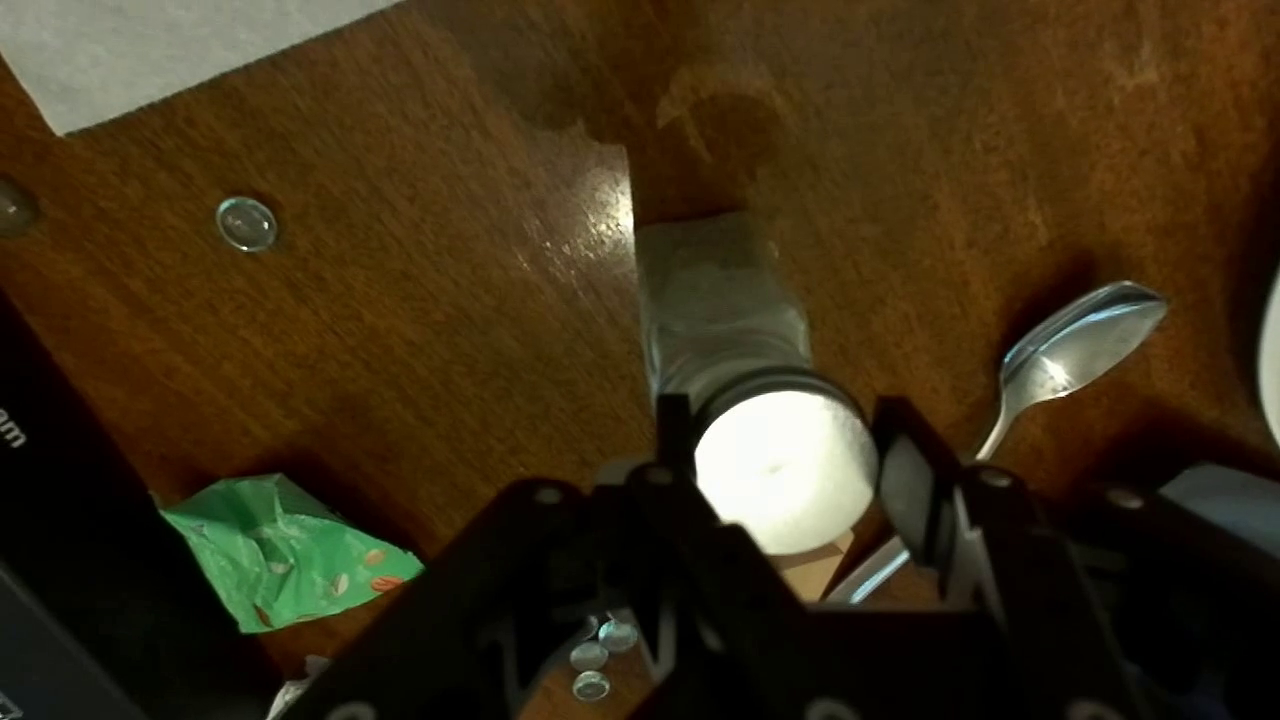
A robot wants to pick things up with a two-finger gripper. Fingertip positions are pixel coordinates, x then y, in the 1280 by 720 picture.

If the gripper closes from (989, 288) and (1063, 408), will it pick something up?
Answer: Yes

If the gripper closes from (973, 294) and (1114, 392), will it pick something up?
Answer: Yes

